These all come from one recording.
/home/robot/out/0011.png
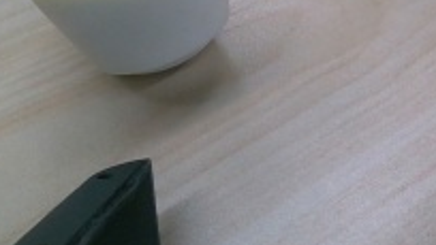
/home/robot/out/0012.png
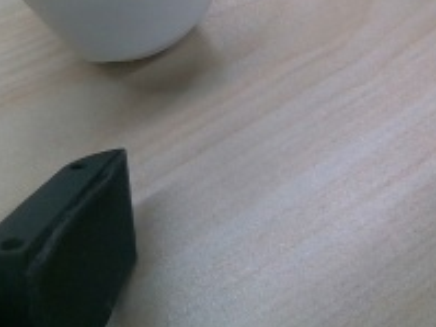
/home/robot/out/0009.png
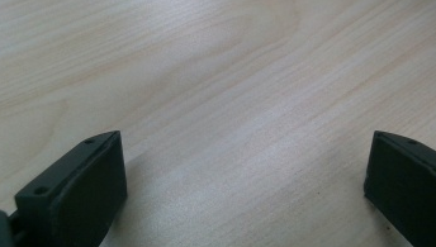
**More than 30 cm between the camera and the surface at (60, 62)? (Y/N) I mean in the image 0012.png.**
N

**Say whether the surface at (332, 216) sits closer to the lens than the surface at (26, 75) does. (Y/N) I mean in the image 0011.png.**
Y

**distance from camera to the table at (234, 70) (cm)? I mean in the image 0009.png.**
approximately 13.1 cm

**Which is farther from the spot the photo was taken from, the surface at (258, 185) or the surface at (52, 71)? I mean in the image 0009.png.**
the surface at (52, 71)

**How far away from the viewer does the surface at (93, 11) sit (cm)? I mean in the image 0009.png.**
approximately 15.0 cm

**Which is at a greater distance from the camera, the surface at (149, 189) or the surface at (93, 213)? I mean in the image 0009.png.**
the surface at (149, 189)

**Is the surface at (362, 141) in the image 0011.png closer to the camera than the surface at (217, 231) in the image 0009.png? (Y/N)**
N

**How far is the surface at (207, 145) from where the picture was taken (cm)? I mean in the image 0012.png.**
approximately 12.1 cm

